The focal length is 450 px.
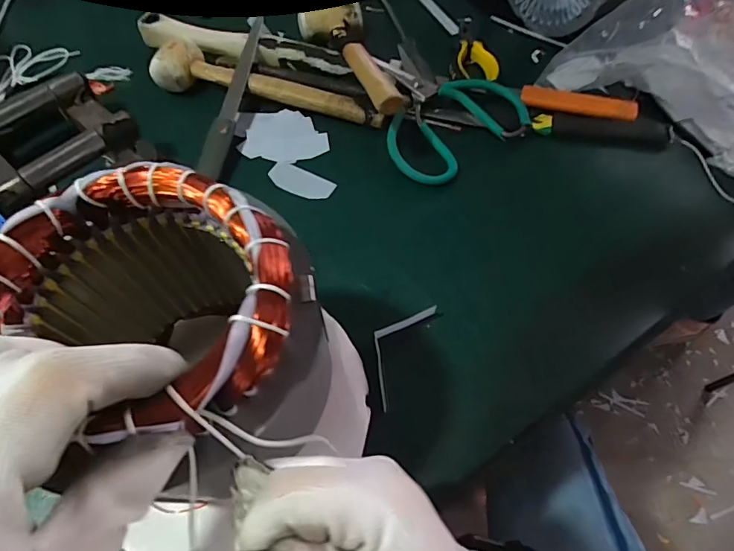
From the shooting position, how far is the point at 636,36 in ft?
1.565

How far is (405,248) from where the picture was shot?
403 mm

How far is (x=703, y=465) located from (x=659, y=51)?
1.064m

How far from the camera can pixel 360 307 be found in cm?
37.0

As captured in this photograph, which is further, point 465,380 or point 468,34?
point 468,34

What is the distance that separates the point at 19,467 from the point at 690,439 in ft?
4.474

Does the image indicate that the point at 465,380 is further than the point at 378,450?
Yes

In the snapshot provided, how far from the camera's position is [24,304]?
0.696 ft

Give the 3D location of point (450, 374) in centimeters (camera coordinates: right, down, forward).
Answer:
(6.4, 7.6, 34.5)

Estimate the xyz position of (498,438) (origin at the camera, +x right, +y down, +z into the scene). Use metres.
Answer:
(0.093, 0.115, 0.316)

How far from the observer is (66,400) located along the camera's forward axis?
132mm

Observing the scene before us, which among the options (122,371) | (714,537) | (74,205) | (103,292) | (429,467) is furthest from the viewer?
(714,537)

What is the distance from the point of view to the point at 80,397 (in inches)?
5.29

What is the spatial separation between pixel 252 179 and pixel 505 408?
31.3 cm

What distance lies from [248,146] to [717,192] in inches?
18.48

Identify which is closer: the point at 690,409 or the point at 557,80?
the point at 557,80

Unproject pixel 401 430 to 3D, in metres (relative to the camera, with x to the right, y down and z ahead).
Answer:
(0.024, 0.110, 0.317)

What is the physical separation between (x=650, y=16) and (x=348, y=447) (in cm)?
52.1

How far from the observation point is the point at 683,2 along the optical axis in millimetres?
436

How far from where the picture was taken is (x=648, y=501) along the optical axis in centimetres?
100.9

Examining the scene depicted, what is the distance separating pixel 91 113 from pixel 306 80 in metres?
0.224

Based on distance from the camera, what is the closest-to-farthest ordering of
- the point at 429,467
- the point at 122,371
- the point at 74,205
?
the point at 122,371 < the point at 74,205 < the point at 429,467

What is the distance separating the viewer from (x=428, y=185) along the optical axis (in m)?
0.432
